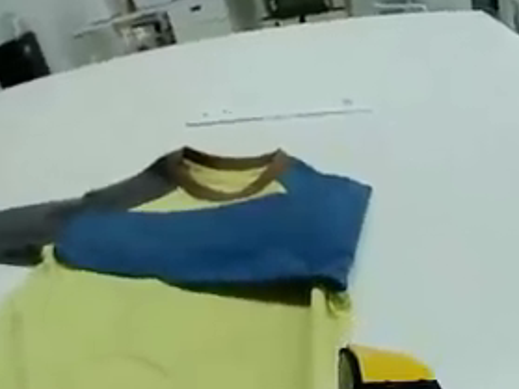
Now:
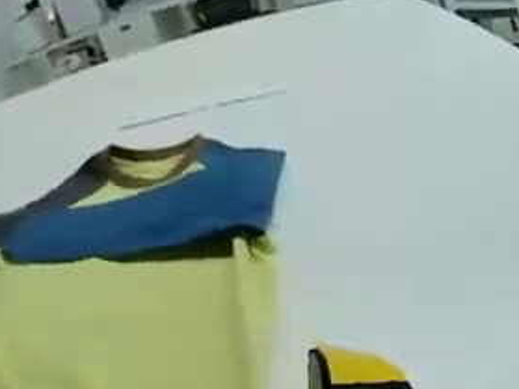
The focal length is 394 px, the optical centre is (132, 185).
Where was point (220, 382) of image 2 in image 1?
out of view
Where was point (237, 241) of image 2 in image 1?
[315, 291]
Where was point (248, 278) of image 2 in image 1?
[321, 335]
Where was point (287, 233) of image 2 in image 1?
[366, 286]
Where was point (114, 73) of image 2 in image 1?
[184, 59]
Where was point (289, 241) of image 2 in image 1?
[367, 296]
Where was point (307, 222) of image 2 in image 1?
[388, 276]
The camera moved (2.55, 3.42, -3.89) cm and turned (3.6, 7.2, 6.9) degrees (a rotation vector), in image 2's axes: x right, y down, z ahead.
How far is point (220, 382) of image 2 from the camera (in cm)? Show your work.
Same point in image 1: out of view, so can't triangulate
Depth by eye ≈ 21.8 cm
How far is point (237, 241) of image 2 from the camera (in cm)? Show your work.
Same point in image 1: (315, 291)
Lens distortion: too large to triangulate
Depth by eye ≈ 31.4 cm
